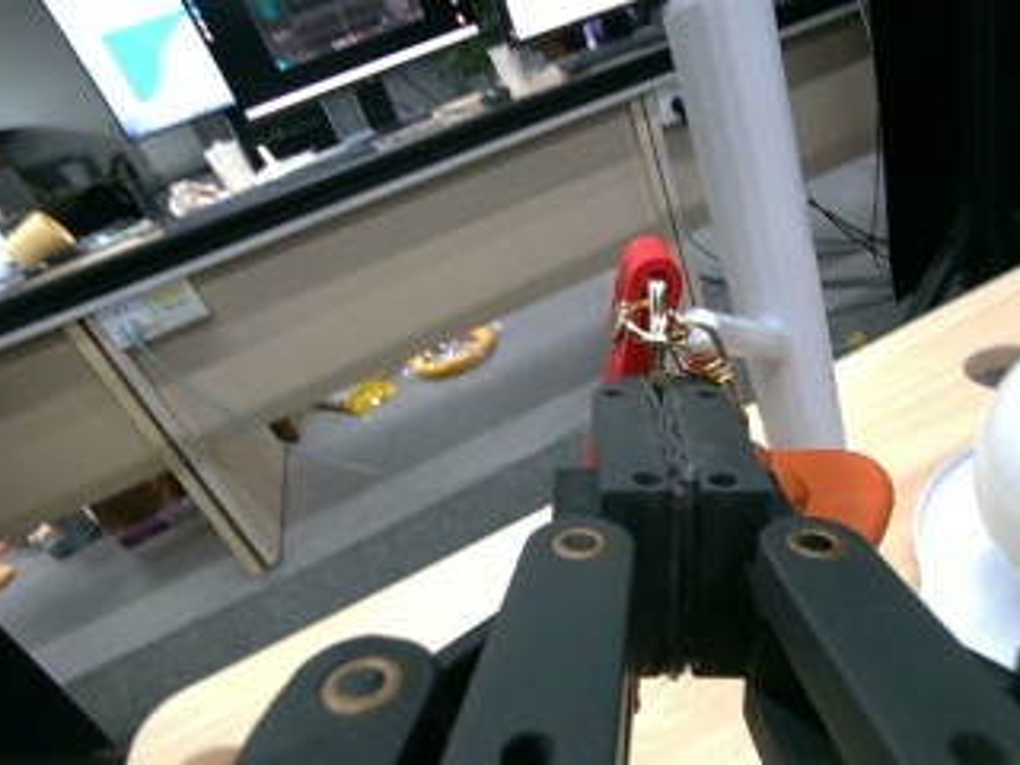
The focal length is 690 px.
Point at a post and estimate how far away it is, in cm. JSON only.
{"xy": [744, 192], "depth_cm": 13.9}
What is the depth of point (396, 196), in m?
1.418
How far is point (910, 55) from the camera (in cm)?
122.4
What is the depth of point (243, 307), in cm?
139.1
